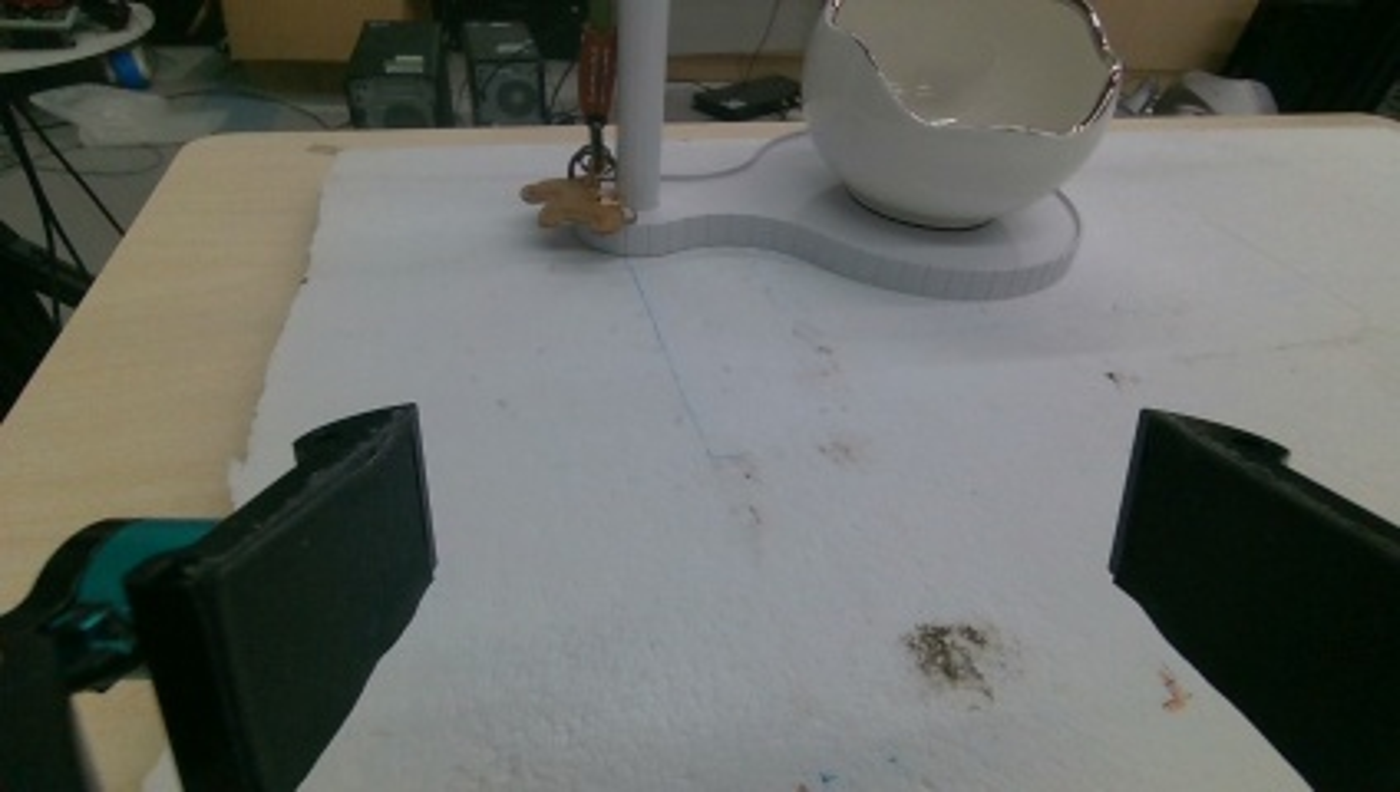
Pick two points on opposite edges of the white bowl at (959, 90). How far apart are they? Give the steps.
True size ≈ 12.4 cm
Opposite edges: (807, 113), (1111, 113)
Size in pixels = 1111 - 807 = 304 px
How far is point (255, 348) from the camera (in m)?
0.28
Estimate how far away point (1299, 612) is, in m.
0.07
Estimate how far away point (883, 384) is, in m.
0.26
